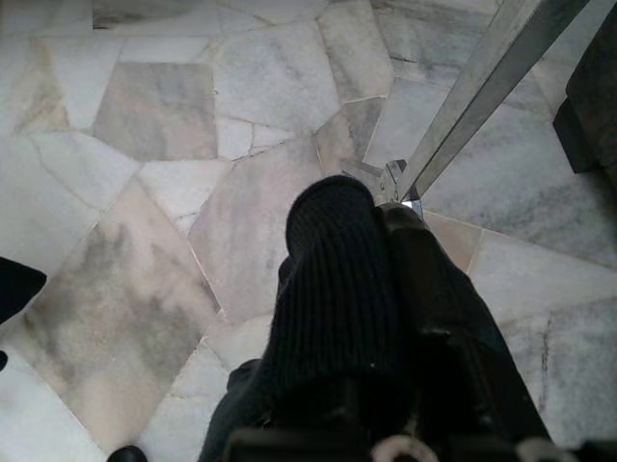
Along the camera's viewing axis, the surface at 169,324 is 68.7 cm out.
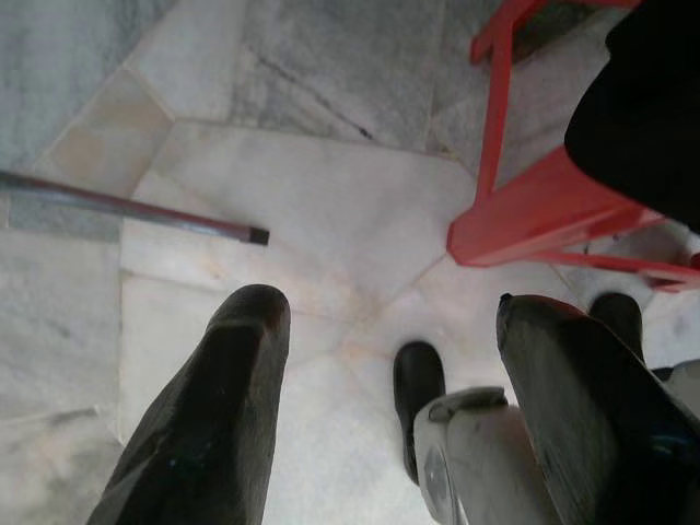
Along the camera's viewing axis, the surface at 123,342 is 64.8 cm out.
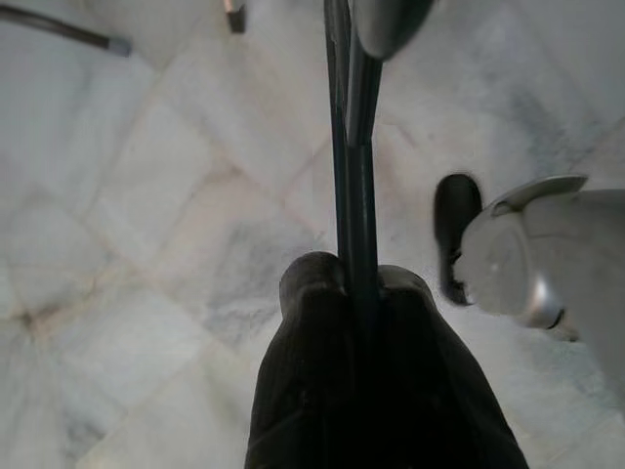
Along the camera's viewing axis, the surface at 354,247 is 7.7 cm out.
